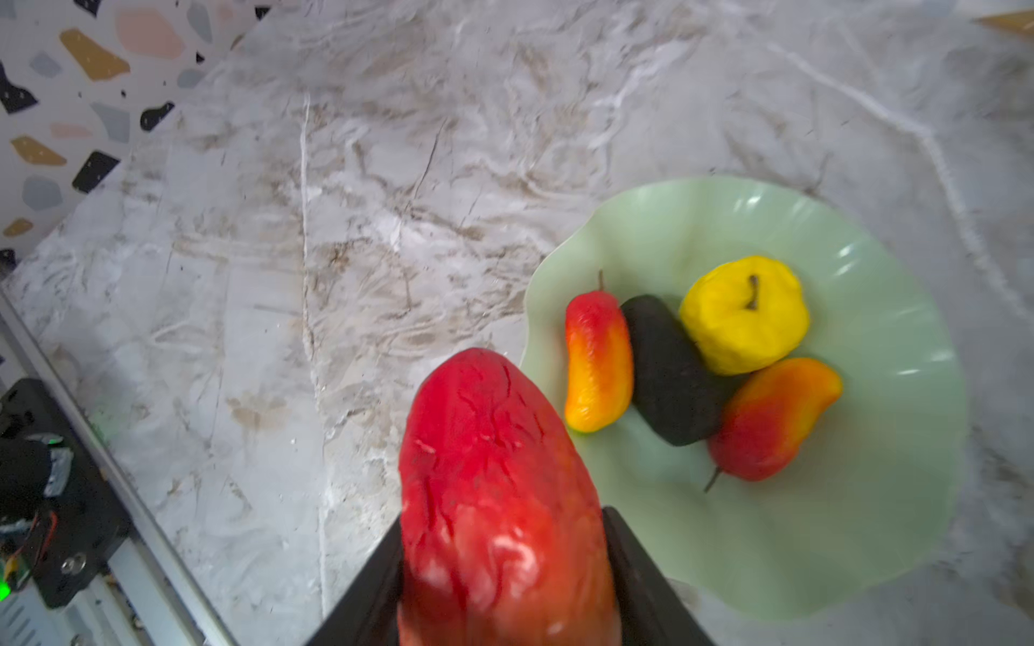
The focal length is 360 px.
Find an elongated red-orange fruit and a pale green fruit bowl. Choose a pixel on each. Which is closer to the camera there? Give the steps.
Elongated red-orange fruit: pixel (594, 328), depth ~ 21.3 cm
Pale green fruit bowl: pixel (791, 541), depth ~ 18.6 cm
Compare the depths: 18.6 < 21.3
Closer: pale green fruit bowl
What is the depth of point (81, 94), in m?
0.424
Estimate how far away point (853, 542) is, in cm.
17.4
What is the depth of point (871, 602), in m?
0.203
